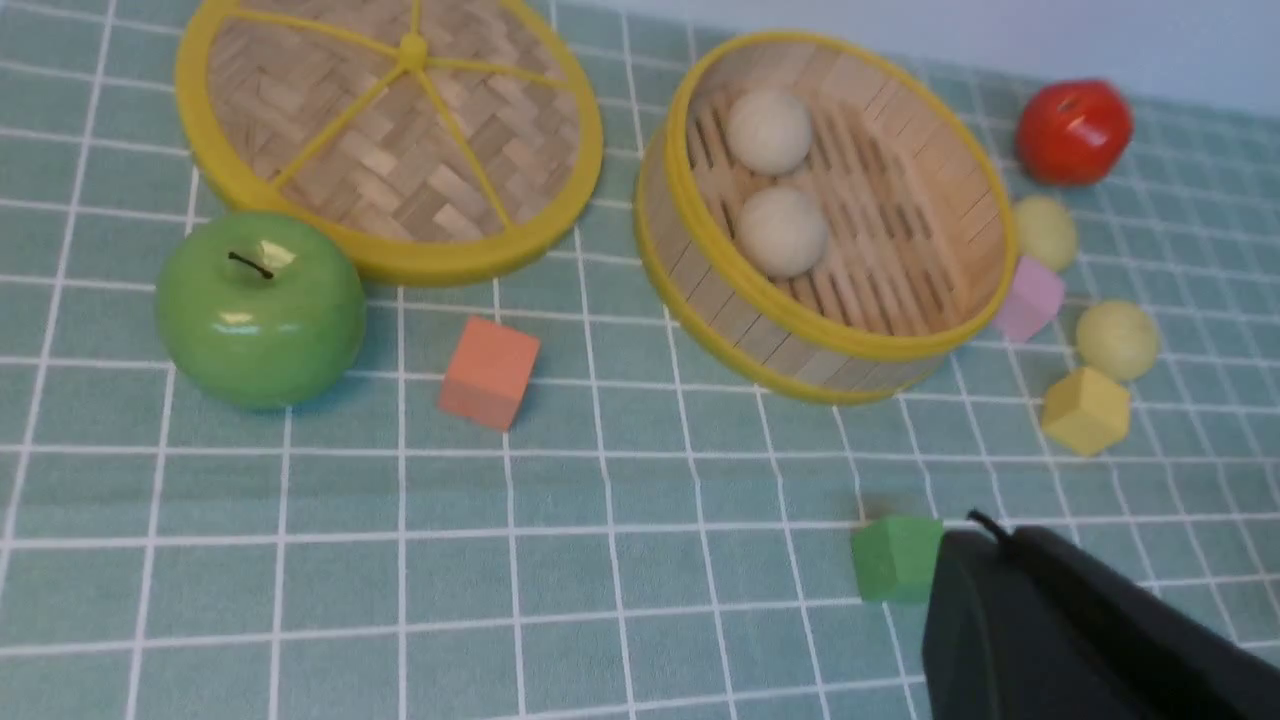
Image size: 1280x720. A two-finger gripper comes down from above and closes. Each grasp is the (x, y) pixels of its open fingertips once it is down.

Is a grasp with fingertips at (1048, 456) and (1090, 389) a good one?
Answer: Yes

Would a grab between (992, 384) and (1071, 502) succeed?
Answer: No

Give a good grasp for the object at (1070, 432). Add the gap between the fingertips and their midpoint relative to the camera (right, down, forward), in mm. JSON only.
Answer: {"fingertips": [[1033, 365], [1112, 477]], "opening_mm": 82, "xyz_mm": [265, 30, 563]}

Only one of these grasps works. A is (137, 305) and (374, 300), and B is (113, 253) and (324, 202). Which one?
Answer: A

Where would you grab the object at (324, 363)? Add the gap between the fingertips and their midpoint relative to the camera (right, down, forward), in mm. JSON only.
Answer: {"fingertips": [[136, 302], [378, 318]], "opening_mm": 90, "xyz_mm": [-156, -25, 370]}

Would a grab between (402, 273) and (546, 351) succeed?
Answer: No

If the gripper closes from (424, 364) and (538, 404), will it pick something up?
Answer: Yes

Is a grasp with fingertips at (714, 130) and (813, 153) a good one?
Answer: Yes

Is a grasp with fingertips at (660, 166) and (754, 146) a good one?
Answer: No

